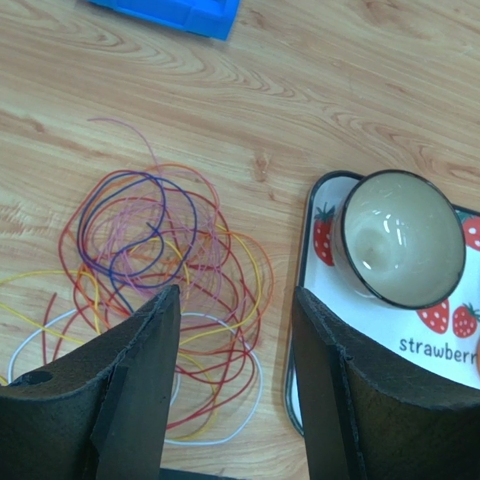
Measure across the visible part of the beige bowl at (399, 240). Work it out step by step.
True size: about 12.0 cm
Edge pixels: (378, 298), (424, 180)
Size in the image = sqrt((424 - 378)^2 + (298 - 180)^2) = 127 px
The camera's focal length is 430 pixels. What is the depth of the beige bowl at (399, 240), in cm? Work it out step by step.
Depth = focal length * true size / size in the image = 430 * 12.0 / 127 = 40.6 cm
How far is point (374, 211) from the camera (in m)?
0.427
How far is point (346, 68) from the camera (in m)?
0.505
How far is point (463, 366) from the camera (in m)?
0.449
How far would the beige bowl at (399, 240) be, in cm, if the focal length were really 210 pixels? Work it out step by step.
Depth = focal length * true size / size in the image = 210 * 12.0 / 127 = 19.8 cm
